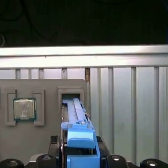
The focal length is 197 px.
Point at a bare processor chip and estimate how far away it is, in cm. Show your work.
Location: (25, 110)
Edges: (13, 109), (36, 109)
Apparent span = 36 − 13 = 23 px
Real span ≈ 3.6 cm
Depth = focal length × real span / apparent span = 197 × 3.6 / 23 = 30.8 cm
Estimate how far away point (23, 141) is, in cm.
33.2
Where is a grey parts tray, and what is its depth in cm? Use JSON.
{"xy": [48, 91], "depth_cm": 33.0}
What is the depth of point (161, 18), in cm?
116.2
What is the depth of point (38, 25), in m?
1.154
